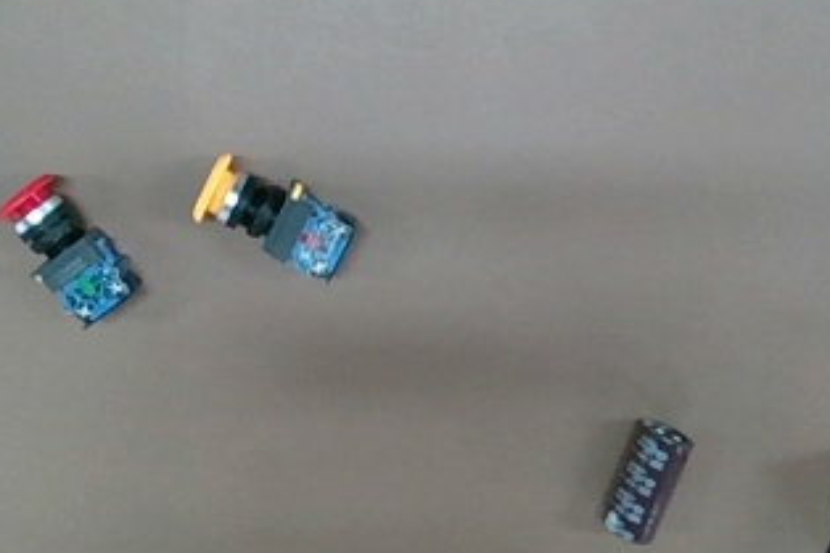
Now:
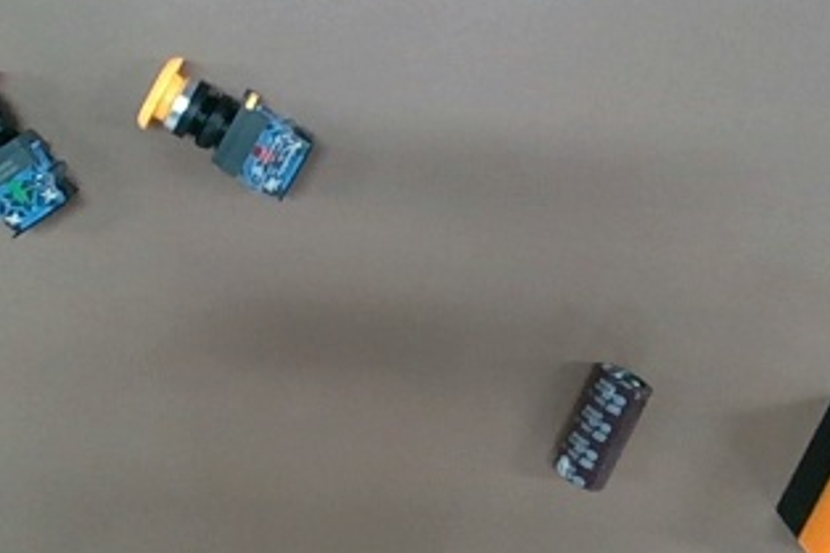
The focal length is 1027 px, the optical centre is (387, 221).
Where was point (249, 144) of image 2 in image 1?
[296, 231]
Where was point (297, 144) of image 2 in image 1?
[340, 228]
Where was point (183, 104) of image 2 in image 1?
[234, 198]
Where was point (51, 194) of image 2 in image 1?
[117, 287]
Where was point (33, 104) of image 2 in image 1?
[97, 204]
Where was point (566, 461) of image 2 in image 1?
[614, 516]
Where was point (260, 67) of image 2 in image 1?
[303, 158]
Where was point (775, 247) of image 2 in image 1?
[805, 300]
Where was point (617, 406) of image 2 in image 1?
[659, 461]
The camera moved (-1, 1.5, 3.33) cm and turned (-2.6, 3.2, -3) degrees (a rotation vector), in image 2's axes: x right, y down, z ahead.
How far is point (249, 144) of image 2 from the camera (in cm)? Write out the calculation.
Same point in image 1: (296, 231)
Lens distortion: small
Corrected for the turn = (296, 231) rotated by (2.6, -3.2, 3) degrees = (239, 178)
Disparity in y = 178 - 144 = 34 px
Pixels from centre = 178 - 221 = -43 px
Depth = (focal length * move down - pixels from centre * move ahead) / disparity = (1027 * 1.5 - (-43) * 3.33) / 34 = (1540.5 - (-143.19)) / 34 = 1683.69 / 34 = 49.5 cm
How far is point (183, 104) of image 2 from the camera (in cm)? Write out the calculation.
Same point in image 1: (234, 198)
Lens distortion: small
Corrected for the turn = (234, 198) rotated by (2.6, -3.2, 3) degrees = (177, 141)
Disparity in y = 141 - 104 = 37 px
Pixels from centre = 141 - 221 = -80 px
Depth = (focal length * move down - pixels from centre * move ahead) / disparity = (1027 * 1.5 - (-80) * 3.33) / 37 = (1540.5 - (-266.4)) / 37 = 1806.9 / 37 = 48.8 cm
